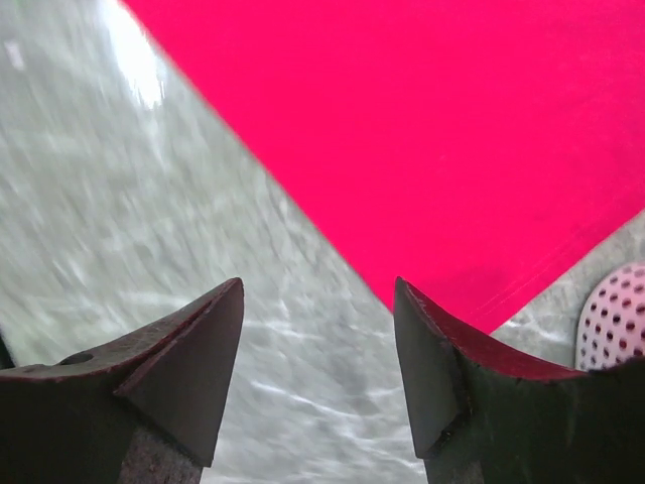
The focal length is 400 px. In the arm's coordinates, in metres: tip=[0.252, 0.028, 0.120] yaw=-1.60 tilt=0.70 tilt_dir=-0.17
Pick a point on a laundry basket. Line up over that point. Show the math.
Laundry basket: at (615, 318)
Where the gripper would land: (304, 237)
Error right in the image ≈ 0.194 m
Error up in the image ≈ -0.048 m
Image right, in the arm's axes = (cos(yaw), sin(yaw)) = (cos(-1.60), sin(-1.60)) = (-0.029, -1.000)
Image up, in the arm's axes = (-sin(yaw), cos(yaw)) = (1.000, -0.029)
Move = error right × image right + error up × image up = 0.194 × (-0.029, -1.000) + (-0.048) × (1.000, -0.029) = (-0.054, -0.193) m
New position = tip + move = (0.252, 0.028) + (-0.054, -0.193) = (0.198, -0.165) m
Length of the move = √((-0.054)² + (-0.193)²) = 0.200 m
Already lined up (within 0.02 m)? 0.200 ≥ 0.02, so no
